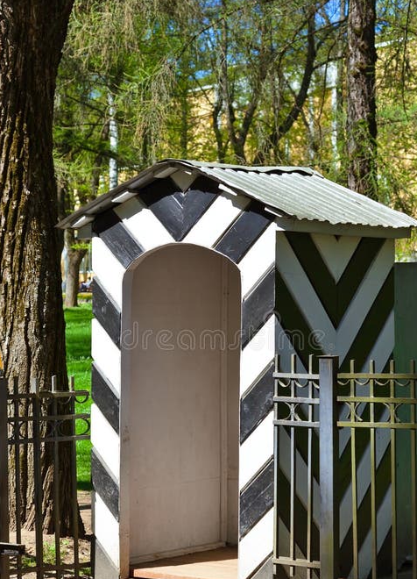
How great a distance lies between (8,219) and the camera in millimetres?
7802

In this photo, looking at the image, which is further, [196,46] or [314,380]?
[196,46]

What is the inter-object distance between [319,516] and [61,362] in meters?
2.46

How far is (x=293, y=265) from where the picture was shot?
6432 millimetres

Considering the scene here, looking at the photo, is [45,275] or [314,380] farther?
[45,275]

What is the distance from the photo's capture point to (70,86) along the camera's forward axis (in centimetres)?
2237

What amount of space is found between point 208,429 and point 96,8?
35.2 feet

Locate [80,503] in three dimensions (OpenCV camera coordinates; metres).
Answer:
(-1.18, 1.97, 10.08)

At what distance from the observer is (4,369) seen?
7.77 metres

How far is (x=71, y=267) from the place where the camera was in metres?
39.7

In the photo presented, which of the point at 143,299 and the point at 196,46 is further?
the point at 196,46

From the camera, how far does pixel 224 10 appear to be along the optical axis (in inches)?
640

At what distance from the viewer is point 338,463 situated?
6106 mm

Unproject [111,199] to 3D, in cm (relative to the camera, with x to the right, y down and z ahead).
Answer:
(-61, -56, 693)

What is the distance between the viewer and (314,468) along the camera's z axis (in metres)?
6.44

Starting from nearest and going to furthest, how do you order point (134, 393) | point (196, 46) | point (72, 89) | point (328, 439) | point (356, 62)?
1. point (328, 439)
2. point (134, 393)
3. point (356, 62)
4. point (196, 46)
5. point (72, 89)

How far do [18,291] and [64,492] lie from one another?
150 centimetres

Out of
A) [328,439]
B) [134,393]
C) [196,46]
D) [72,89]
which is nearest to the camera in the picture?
[328,439]

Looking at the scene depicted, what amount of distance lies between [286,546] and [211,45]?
1248 cm

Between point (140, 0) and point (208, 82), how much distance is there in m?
6.47

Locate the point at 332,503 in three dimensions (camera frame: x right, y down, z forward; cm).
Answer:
(68, 117, 599)

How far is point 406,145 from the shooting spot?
20.5m

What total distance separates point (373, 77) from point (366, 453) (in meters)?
9.38
